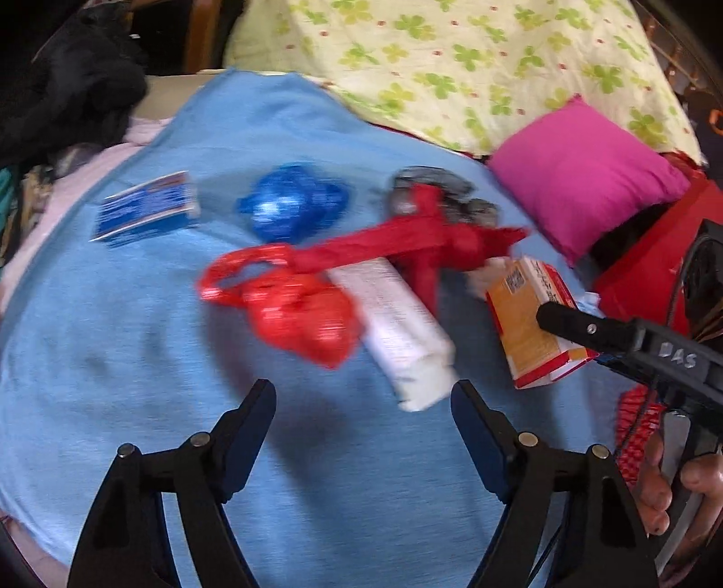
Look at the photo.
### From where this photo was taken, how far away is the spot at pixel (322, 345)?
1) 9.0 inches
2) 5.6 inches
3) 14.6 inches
2

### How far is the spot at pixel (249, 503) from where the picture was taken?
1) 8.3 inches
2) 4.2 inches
2

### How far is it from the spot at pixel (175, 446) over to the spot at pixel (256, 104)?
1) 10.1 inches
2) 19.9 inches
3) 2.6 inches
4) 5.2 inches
2

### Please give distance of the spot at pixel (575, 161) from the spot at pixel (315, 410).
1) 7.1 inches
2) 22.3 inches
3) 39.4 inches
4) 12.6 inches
2

